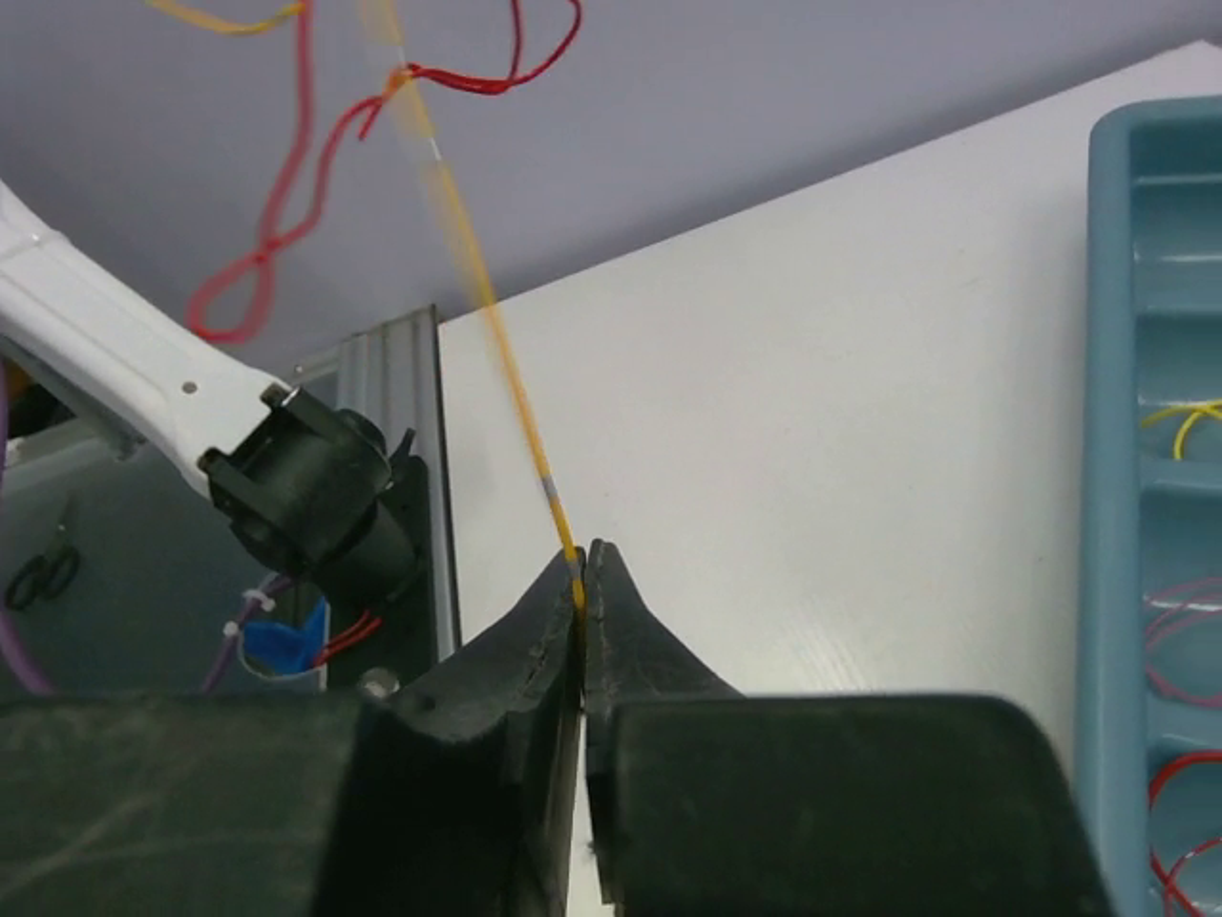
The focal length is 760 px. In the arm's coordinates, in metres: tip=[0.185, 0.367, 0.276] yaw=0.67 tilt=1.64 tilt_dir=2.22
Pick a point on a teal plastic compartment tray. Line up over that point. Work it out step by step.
Teal plastic compartment tray: at (1159, 543)
Spot straight below the gripper: (758, 901)
Error right in the image ≈ 0.217 m
Error up in the image ≈ 0.133 m
Image right, in the arm's axes = (cos(yaw), sin(yaw)) = (cos(0.67), sin(0.67)) = (0.784, 0.621)
Image up, in the arm's axes = (-sin(yaw), cos(yaw)) = (-0.621, 0.784)
Move = error right * image right + error up * image up = 0.217 * (0.784, 0.621) + 0.133 * (-0.621, 0.784) = (0.088, 0.239) m
Target = tip + move = (0.185, 0.367) + (0.088, 0.239) = (0.273, 0.606) m
Distance to move = sqrt(0.088^2 + 0.239^2) = 0.255 m
Already lined up (within 0.02 m)? 0.255 >= 0.02, so no
